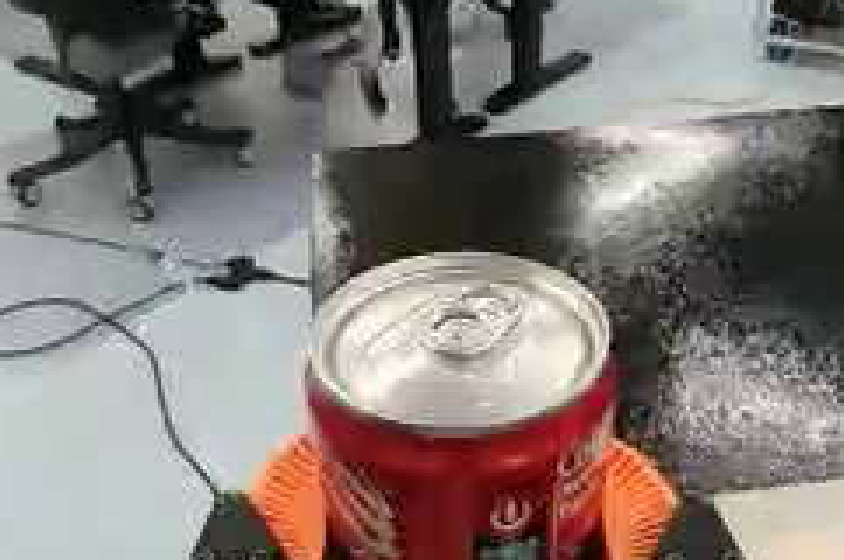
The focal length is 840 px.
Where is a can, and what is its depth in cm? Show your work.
Pixel: (460, 365)
Edges: (327, 511), (597, 511)
Apparent size = 597 − 327 = 270 px
Physical size ≈ 4.9 cm
Distance from the camera = focal length × physical size / apparent size = 840 × 4.9 / 270 = 15.2 cm
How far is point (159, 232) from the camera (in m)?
2.072
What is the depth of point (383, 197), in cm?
53.2
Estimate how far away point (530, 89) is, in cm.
275.9
